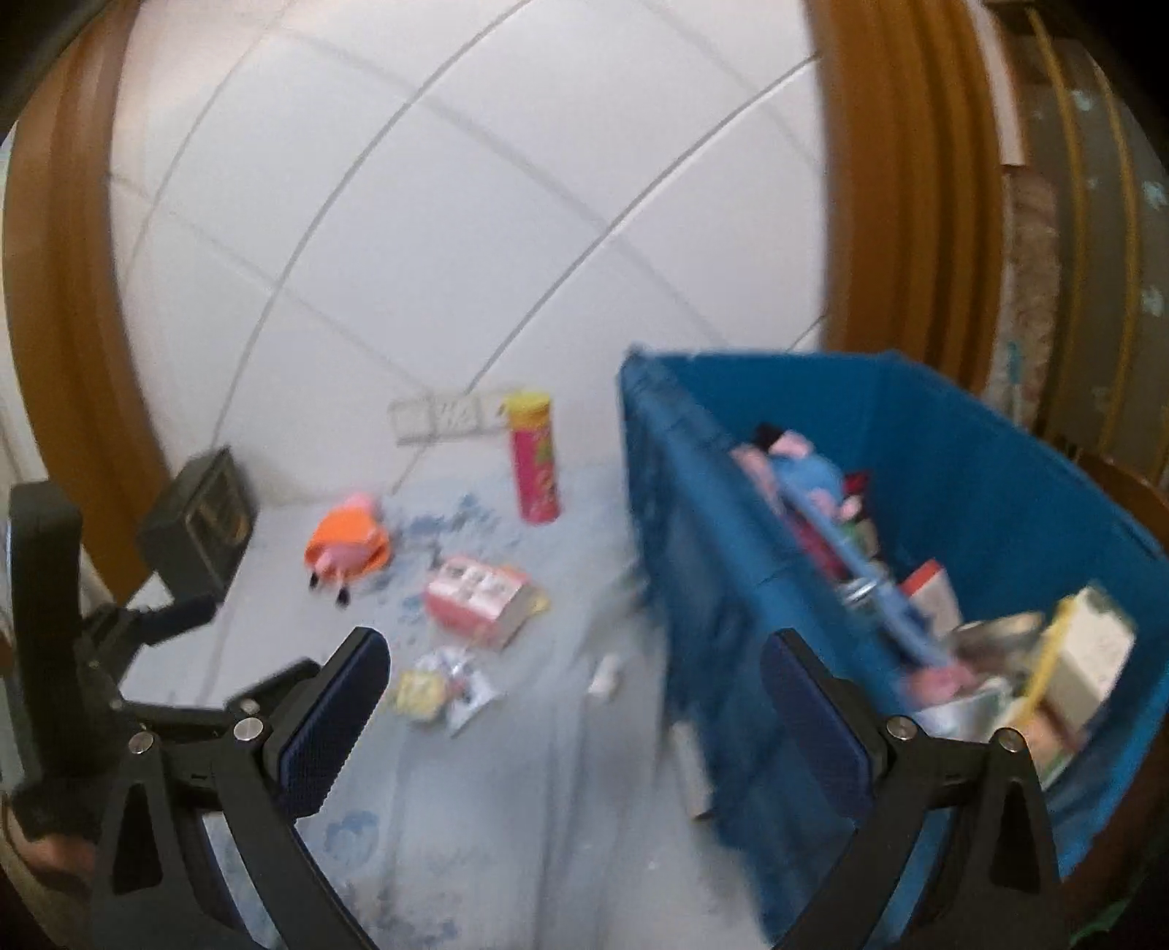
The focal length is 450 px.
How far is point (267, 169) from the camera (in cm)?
49.1
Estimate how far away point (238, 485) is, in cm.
71.1
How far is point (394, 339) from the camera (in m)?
0.71
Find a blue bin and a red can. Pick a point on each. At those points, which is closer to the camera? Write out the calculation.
Blue bin: pixel (749, 582), depth ≈ 19.9 cm
Red can: pixel (530, 410), depth ≈ 62.1 cm
Depths: 19.9 < 62.1
Closer to the camera: blue bin
